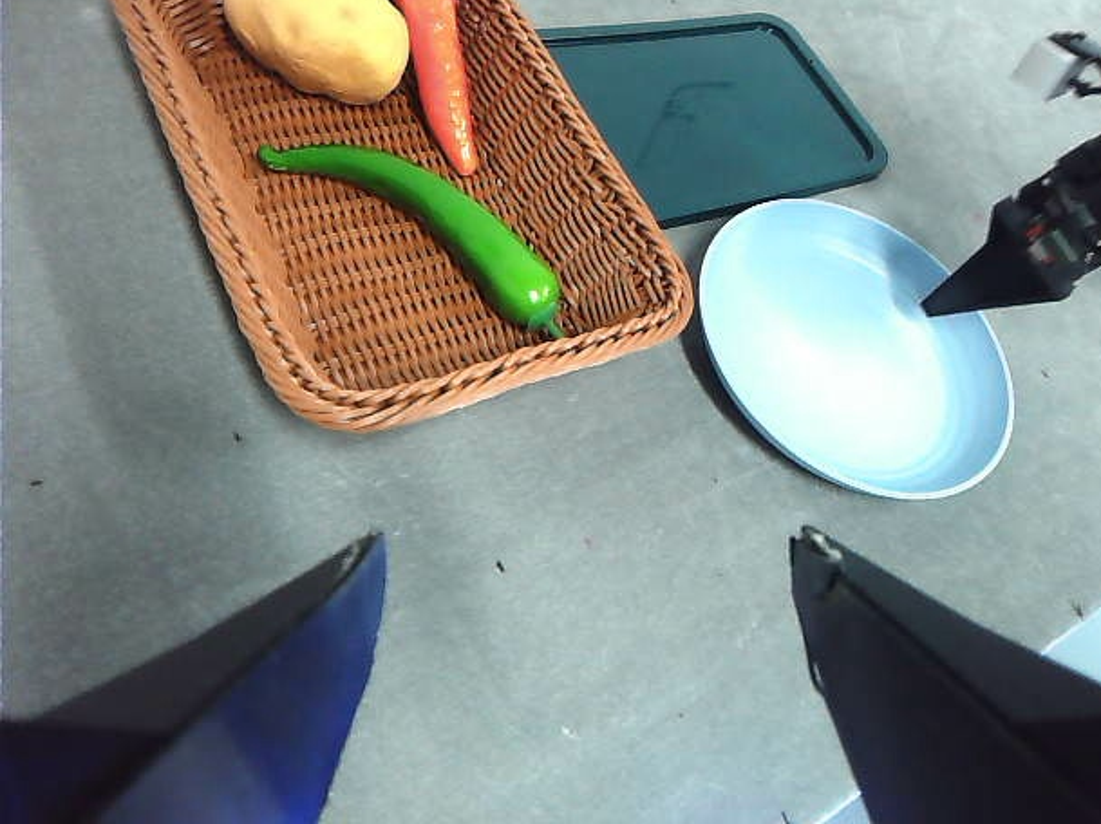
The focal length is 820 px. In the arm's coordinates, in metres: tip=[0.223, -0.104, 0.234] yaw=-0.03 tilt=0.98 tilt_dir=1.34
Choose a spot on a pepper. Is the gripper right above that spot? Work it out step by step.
Pepper: at (479, 241)
Where the gripper would land: (423, 803)
Gap right in the image ≈ -0.005 m, ignoring height (the point only appears right of the landing spot because of the viewpoint)
Gap up in the image ≈ 0.228 m
Image right, in the arm's axes = (cos(yaw), sin(yaw)) = (cos(-0.03), sin(-0.03)) = (1.000, -0.030)
Image up, in the arm's axes = (-sin(yaw), cos(yaw)) = (0.030, 1.000)
Move = gap right × image right + gap up × image up = -0.005 × (1.000, -0.030) + 0.228 × (0.030, 1.000) = (0.002, 0.228) m
Target = tip + move = (0.223, -0.104) + (0.002, 0.228) = (0.225, 0.124) m
Length of the move = √(0.002² + 0.228²) = 0.228 m
Lined up (within 0.02 m)? 0.228 ≥ 0.02, so no
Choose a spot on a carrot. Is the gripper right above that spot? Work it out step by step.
Carrot: at (436, 49)
Where the gripper would land: (423, 803)
Gap right in the image ≈ -0.037 m
Gap up in the image ≈ 0.339 m
Image right, in the arm's axes = (cos(yaw), sin(yaw)) = (cos(-0.03), sin(-0.03)) = (1.000, -0.030)
Image up, in the arm's axes = (-sin(yaw), cos(yaw)) = (0.030, 1.000)
Move = gap right × image right + gap up × image up = -0.037 × (1.000, -0.030) + 0.339 × (0.030, 1.000) = (-0.027, 0.340) m
Target = tip + move = (0.223, -0.104) + (-0.027, 0.340) = (0.196, 0.236) m
Length of the move = √((-0.027)² + 0.340²) = 0.341 m
Lined up (within 0.02 m)? 0.341 ≥ 0.02, so no
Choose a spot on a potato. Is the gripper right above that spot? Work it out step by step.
Potato: at (319, 28)
Where the gripper would land: (423, 803)
Gap right in the image ≈ -0.092 m
Gap up in the image ≈ 0.315 m
Image right, in the arm's axes = (cos(yaw), sin(yaw)) = (cos(-0.03), sin(-0.03)) = (1.000, -0.030)
Image up, in the arm's axes = (-sin(yaw), cos(yaw)) = (0.030, 1.000)
Move = gap right × image right + gap up × image up = -0.092 × (1.000, -0.030) + 0.315 × (0.030, 1.000) = (-0.083, 0.318) m
Target = tip + move = (0.223, -0.104) + (-0.083, 0.318) = (0.140, 0.214) m
Length of the move = √((-0.083)² + 0.318²) = 0.329 m
Lined up (within 0.02 m)? 0.329 ≥ 0.02, so no
